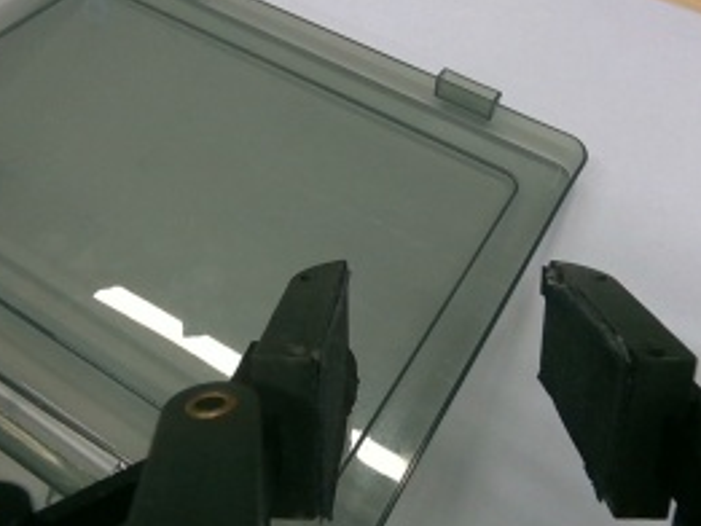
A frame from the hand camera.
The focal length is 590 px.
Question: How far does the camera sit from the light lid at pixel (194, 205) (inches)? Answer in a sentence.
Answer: From the lens, the light lid at pixel (194, 205) is about 7.0 inches away.

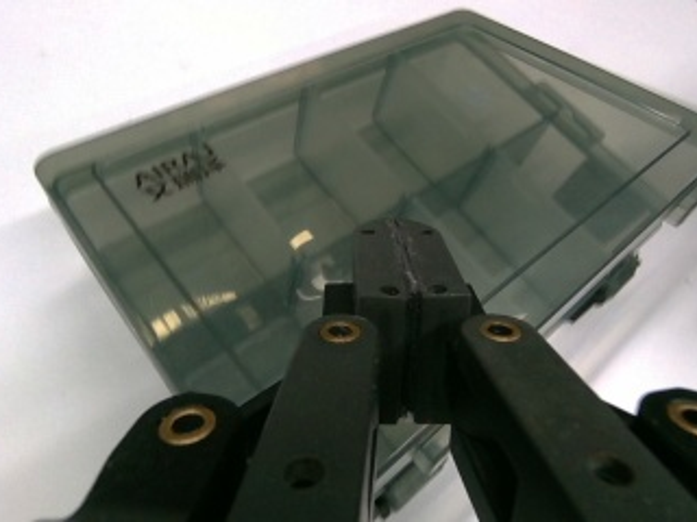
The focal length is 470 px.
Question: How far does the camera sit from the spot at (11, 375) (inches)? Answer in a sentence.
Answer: From the lens, the spot at (11, 375) is about 6.1 inches away.

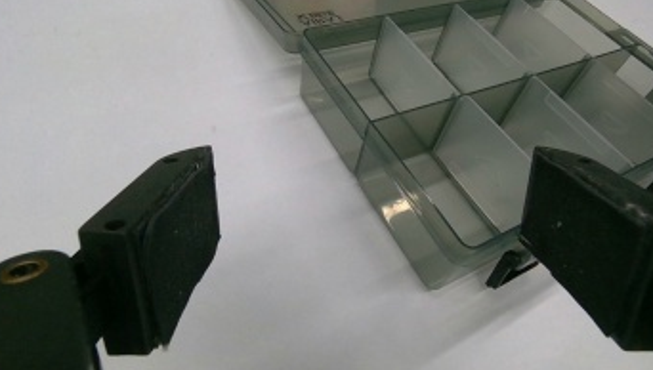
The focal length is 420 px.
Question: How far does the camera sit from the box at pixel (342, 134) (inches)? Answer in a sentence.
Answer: From the lens, the box at pixel (342, 134) is about 7.7 inches away.

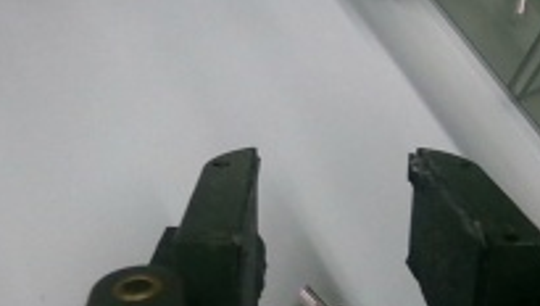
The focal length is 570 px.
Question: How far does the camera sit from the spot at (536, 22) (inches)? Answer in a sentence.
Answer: From the lens, the spot at (536, 22) is about 5.2 inches away.

